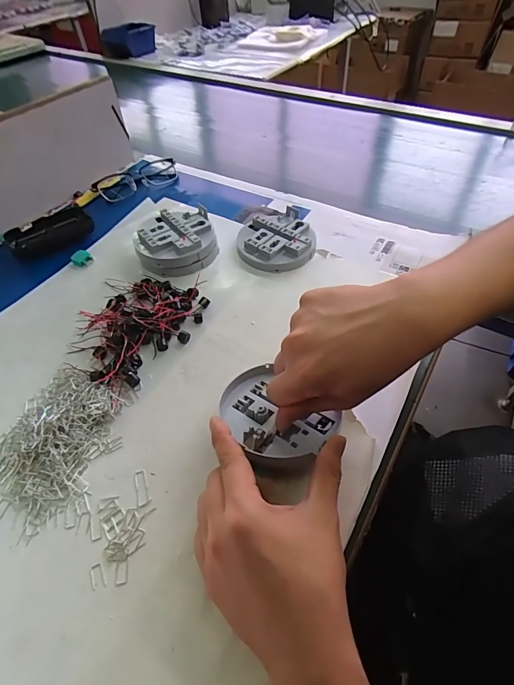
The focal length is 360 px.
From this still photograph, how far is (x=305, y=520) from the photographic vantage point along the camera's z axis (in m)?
0.231

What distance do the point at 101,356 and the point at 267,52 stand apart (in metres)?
1.117

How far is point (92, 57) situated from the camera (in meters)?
1.127

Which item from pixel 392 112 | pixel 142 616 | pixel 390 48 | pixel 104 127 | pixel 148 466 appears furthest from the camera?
pixel 390 48

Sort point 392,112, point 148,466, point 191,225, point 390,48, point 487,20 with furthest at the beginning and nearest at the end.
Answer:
point 390,48
point 487,20
point 392,112
point 191,225
point 148,466

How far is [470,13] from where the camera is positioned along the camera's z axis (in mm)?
1849

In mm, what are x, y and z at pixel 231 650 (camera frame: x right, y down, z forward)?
(-16, 201, 238)

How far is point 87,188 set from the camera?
58.8 cm

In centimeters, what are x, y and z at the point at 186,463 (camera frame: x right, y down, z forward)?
(-6.1, 10.4, 31.5)

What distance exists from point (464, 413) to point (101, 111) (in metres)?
1.284

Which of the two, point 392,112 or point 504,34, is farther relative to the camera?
point 504,34

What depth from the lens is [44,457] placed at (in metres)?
0.310

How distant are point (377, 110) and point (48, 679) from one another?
993mm

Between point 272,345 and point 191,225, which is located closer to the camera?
point 272,345

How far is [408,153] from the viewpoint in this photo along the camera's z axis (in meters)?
0.665

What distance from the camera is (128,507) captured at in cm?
29.3

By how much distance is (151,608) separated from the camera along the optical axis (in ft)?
0.827

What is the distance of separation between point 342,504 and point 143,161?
0.648m

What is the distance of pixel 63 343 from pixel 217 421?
0.223m

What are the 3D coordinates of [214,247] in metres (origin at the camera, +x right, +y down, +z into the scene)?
(-0.055, -0.122, 0.467)

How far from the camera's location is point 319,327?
25.8 centimetres

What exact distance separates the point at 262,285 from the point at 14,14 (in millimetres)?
2038

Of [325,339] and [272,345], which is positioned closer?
[325,339]
